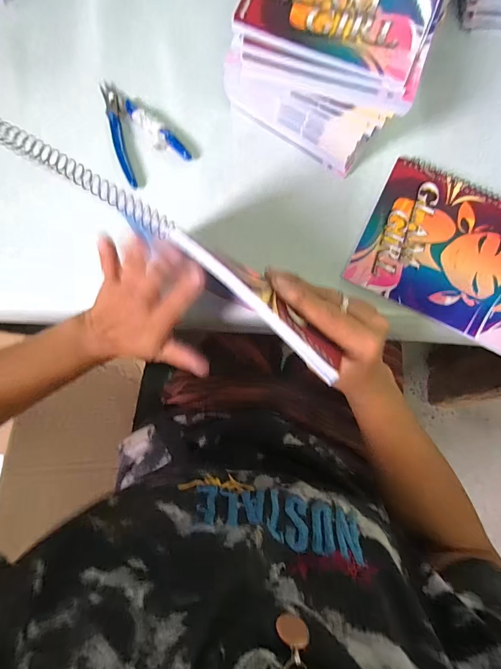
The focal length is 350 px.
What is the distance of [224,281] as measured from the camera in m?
0.219

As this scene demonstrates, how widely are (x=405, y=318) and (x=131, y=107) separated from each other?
0.361m

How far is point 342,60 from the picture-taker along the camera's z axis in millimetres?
278

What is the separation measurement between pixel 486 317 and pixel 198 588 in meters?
0.346

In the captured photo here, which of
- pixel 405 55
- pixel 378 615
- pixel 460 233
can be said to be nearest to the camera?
pixel 378 615

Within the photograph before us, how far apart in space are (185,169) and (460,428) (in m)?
1.185

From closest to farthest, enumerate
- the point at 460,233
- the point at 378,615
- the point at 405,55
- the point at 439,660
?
1. the point at 439,660
2. the point at 378,615
3. the point at 405,55
4. the point at 460,233

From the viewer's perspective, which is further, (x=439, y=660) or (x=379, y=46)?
(x=379, y=46)

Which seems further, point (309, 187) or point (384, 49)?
point (309, 187)

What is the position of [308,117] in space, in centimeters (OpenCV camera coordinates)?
(5.5, -20.4, 33.1)

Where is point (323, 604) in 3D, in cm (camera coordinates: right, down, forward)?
(4.5, 16.5, 21.5)

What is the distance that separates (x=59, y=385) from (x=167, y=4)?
1.404 ft

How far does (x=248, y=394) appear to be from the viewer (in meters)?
0.463

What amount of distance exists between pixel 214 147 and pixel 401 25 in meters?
0.191

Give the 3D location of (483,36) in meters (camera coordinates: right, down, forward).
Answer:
(0.257, -0.329, 0.388)

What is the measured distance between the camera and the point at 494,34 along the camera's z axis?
0.383m

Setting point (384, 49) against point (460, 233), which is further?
point (460, 233)

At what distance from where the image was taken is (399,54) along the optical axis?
274mm

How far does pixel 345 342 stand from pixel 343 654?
0.169m

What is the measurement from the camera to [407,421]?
0.309m

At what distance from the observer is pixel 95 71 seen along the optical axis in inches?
15.14

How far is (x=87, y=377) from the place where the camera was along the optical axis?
20.80 inches

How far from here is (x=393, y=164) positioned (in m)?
0.368
